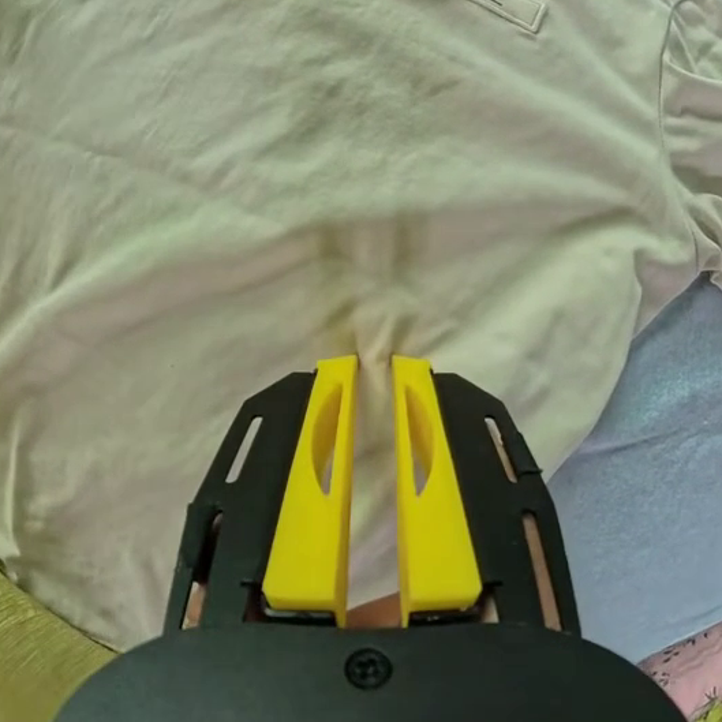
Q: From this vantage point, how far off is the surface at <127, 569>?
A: The camera is 9.9 in from the surface at <127, 569>.
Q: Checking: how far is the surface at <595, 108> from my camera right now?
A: About 7.2 in from the camera.
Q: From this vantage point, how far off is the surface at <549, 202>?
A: 7.7 in.
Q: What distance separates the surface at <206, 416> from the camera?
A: It's about 8.6 in away.
